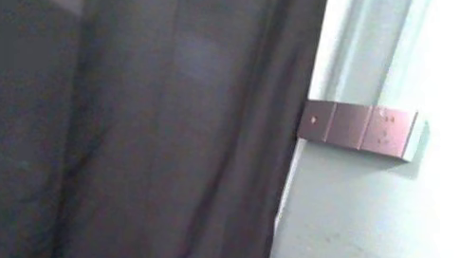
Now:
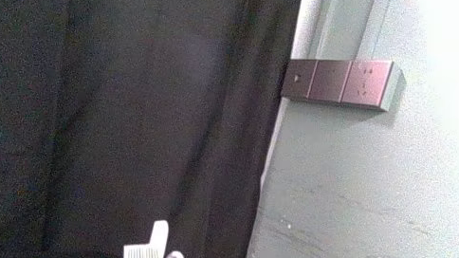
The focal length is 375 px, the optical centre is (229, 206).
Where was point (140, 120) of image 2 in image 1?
[150, 162]
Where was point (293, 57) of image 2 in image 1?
[310, 97]
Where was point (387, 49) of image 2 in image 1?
[411, 99]
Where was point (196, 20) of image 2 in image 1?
[210, 61]
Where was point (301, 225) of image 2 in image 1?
out of view
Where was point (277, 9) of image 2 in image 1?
[294, 48]
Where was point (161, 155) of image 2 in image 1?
[171, 196]
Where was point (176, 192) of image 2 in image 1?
[186, 233]
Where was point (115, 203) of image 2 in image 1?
[122, 245]
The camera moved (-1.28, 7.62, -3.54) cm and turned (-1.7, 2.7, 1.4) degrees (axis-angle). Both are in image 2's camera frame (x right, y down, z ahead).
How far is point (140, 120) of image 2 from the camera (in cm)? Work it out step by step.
Match in image 1: (150, 162)
Lens distortion: small
Without the rotation = (150, 162) rotated by (1.7, -2.7, -1.4) degrees = (130, 152)
Shift in y = 152 - 120 = 32 px
Pixels from centre = 152 - 206 = -54 px
Depth = (focal length × move down - pixels from centre × move ahead) / shift = (375 × 7.62 - (-54) × (-3.54)) / 32 = (2857.5 - 191.16) / 32 = 2666.34 / 32 = 83.3 cm
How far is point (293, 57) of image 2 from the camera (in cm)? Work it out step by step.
Match in image 1: (310, 97)
Lens distortion: small
Without the rotation = (310, 97) rotated by (1.7, -2.7, -1.4) degrees = (290, 84)
Shift in y = 84 - 57 = 27 px
Pixels from centre = 84 - 206 = -122 px
Depth = (focal length × move down - pixels from centre × move ahead) / shift = (375 × 7.62 - (-122) × (-3.54)) / 27 = (2857.5 - 431.88) / 27 = 2425.62 / 27 = 89.8 cm
